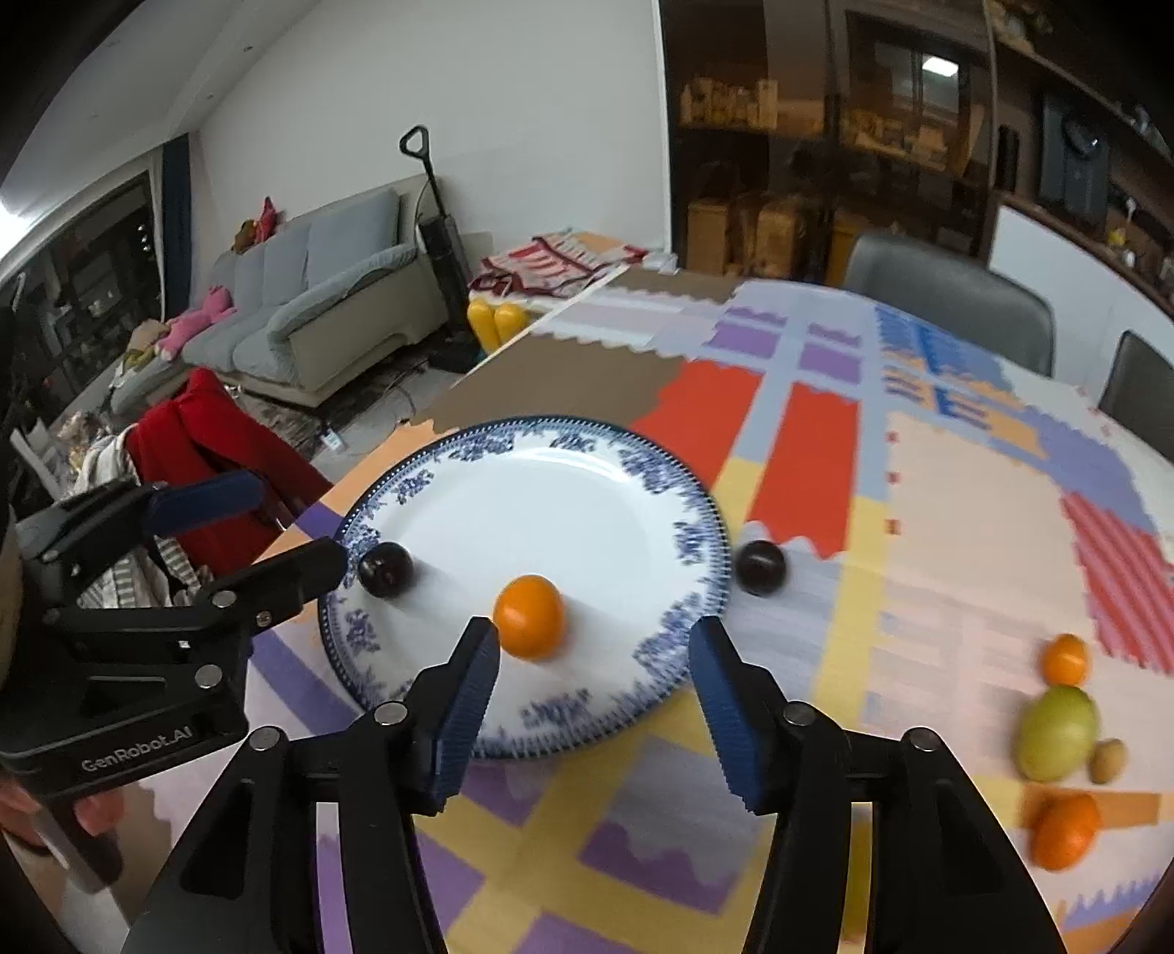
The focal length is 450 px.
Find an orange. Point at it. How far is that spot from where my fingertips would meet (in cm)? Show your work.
Where the fingertips would meet: pixel (598, 631), depth ≈ 12.9 cm
Orange: pixel (527, 610), depth ≈ 17.9 cm
Ahead = object depth - fingertip depth = 17.9 - 12.9 = 5.0 cm
Right of the fingertips ≈ -2.8 cm
Down from the fingertips ≈ 0.6 cm
Total distance = √(ahead² + right² + down²) = √(5.0² + (-2.8)² + 0.6²) = 5.8 cm
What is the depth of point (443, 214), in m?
1.501
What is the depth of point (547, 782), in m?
0.157
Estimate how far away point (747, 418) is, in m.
0.311
